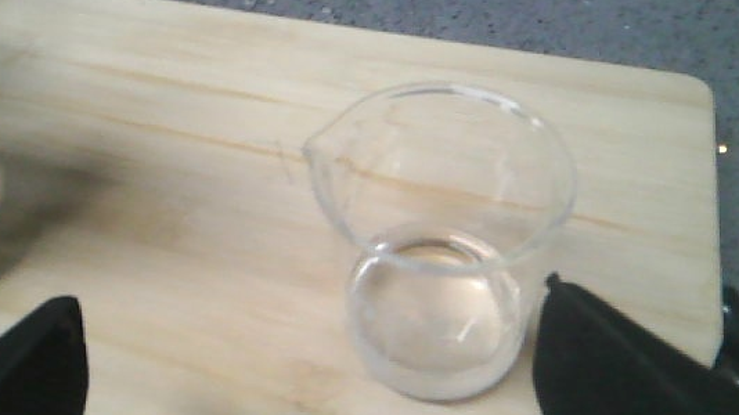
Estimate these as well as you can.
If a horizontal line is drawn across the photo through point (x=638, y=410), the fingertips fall above it.
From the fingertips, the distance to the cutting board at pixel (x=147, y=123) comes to 13.6 cm.
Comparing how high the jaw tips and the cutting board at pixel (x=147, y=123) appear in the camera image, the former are lower.
